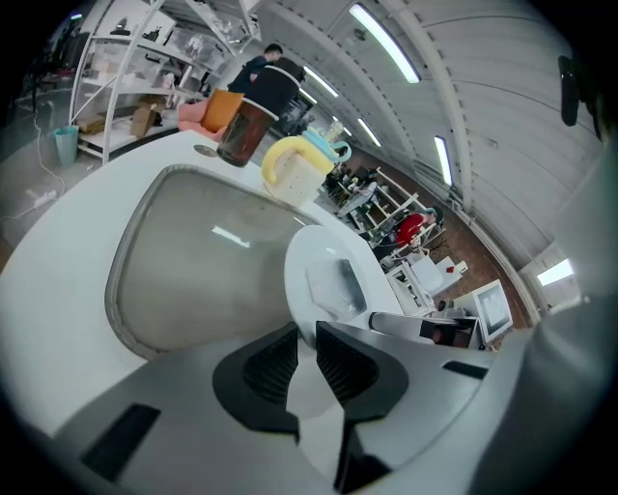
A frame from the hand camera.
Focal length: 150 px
Input: the point at column 425, row 328 vs the point at column 265, row 249, which is further away
[A] the point at column 265, row 249 [B] the point at column 425, row 328
Output: [A] the point at column 265, row 249
Input: please estimate depth for the point at column 399, row 195
[A] 142.4in [B] 72.2in [C] 36.6in [D] 280.9in
Output: [A] 142.4in
Input: Distance of the point at column 265, row 325 from camera < 7.5in?
[A] Yes [B] No
Output: [A] Yes
Input: The point at column 180, row 298 or the point at column 397, row 162, which one's closer?
[A] the point at column 180, row 298 [B] the point at column 397, row 162
Output: [A] the point at column 180, row 298
Input: How far is the point at column 425, row 328 located from the point at column 265, row 249?
[A] 8.8in [B] 4.2in
Output: [A] 8.8in
